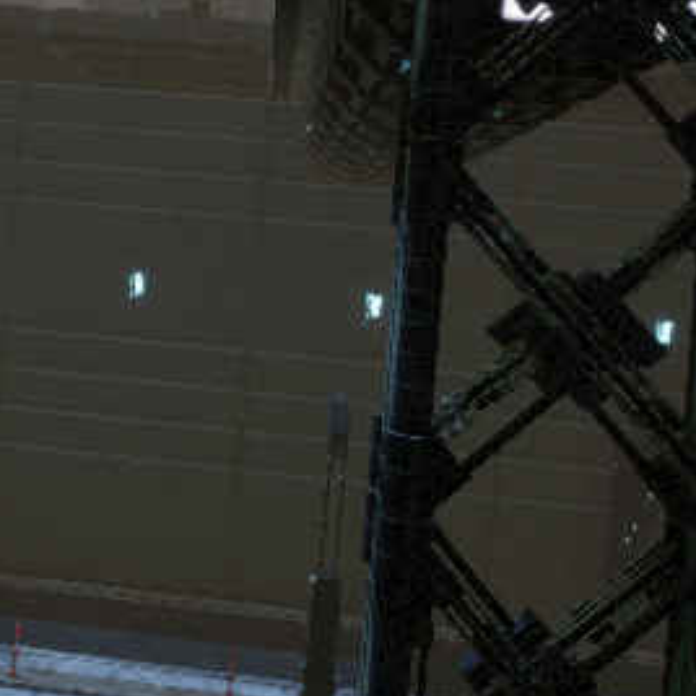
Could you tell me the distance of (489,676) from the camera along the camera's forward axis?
796 cm

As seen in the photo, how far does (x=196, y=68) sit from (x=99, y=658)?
1327 centimetres

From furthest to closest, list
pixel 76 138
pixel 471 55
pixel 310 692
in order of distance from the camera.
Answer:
pixel 76 138 → pixel 310 692 → pixel 471 55

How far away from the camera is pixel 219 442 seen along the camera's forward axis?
19.9 meters

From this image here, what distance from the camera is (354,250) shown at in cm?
1981

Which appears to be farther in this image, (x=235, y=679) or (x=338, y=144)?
(x=235, y=679)

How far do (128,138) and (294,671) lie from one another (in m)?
12.2

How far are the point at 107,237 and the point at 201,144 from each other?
3.19m

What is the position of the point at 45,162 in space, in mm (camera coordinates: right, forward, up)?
(-7341, 18873, 4495)

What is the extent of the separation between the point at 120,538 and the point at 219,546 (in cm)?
239

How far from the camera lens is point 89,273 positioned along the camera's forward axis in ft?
63.7

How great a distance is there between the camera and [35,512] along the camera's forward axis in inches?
781

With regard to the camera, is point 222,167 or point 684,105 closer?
point 222,167

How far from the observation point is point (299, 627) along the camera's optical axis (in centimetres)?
1957

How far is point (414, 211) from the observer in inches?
263

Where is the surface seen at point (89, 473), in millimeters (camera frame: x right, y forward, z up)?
(-6262, 19675, -2992)

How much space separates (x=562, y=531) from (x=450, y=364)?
446cm

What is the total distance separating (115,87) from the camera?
1923 centimetres

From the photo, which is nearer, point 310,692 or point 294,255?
point 310,692

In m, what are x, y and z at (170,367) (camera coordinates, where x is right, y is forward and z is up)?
(-4.31, 19.63, -0.43)

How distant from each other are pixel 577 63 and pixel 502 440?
3740 mm

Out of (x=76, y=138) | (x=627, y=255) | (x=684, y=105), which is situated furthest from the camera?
(x=684, y=105)

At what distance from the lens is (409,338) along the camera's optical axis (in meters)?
6.85
